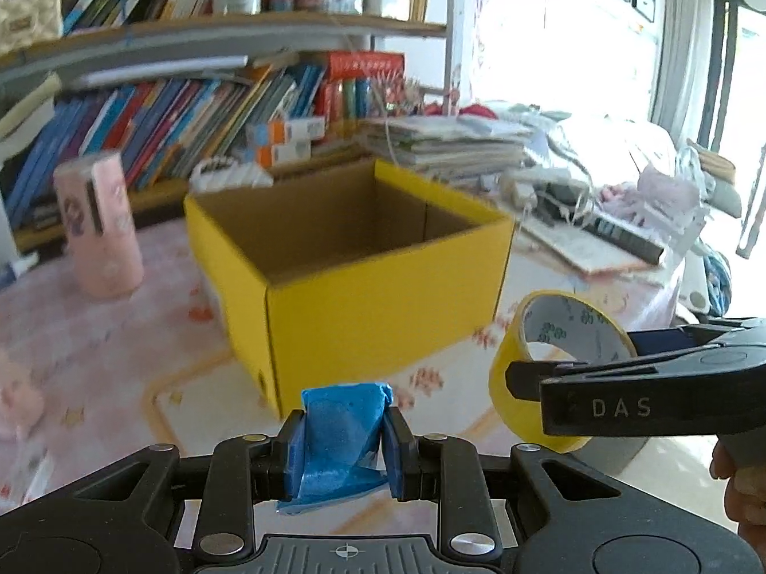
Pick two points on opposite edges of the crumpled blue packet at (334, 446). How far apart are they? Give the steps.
True span ~ 3.7 cm
Endpoints: (331, 504), (338, 385)
Span in pixels = sqrt((338 - 331)**2 + (504 - 385)**2) = 119 px
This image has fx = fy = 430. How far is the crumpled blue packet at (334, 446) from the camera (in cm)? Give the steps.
Distance from the camera = focal length * true span / span in pixels = 430 * 3.7 / 119 = 13.4 cm
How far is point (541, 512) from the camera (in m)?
0.07
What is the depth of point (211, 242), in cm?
34.3
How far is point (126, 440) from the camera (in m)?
0.29
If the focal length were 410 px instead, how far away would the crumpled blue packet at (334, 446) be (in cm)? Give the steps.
Distance from the camera = focal length * true span / span in pixels = 410 * 3.7 / 119 = 12.7 cm
